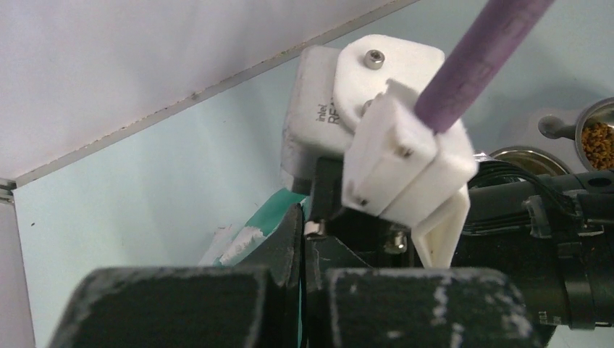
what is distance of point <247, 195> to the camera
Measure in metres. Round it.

0.48 metres

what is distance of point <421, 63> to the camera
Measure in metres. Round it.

0.10 metres

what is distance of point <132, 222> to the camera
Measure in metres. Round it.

0.49 metres

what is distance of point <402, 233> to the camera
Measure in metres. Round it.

0.12 metres

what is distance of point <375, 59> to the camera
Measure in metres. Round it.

0.09 metres

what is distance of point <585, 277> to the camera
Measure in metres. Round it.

0.11 metres

